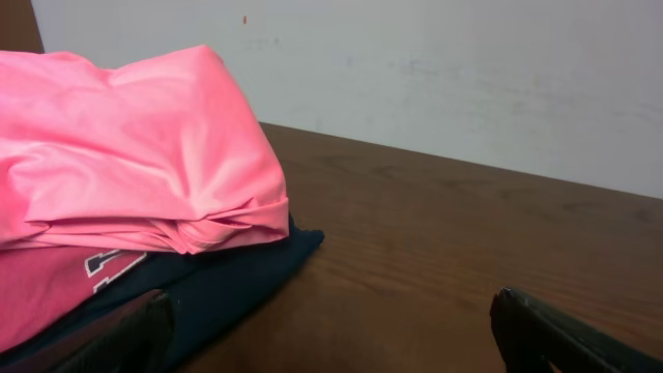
- depth at the spot at pixel <65, 333> (inches): 7.2
- spatial distance the spot at pixel <256, 206> to the spot at pixel <463, 59> (inches): 17.5
- estimated depth of the spot at pixel <256, 206> (inches): 9.6
- depth reading for the spot at pixel <153, 239> (inches): 8.4
- depth offset the spot at pixel <135, 248> relative to the spot at pixel <26, 282> (inches): 1.3
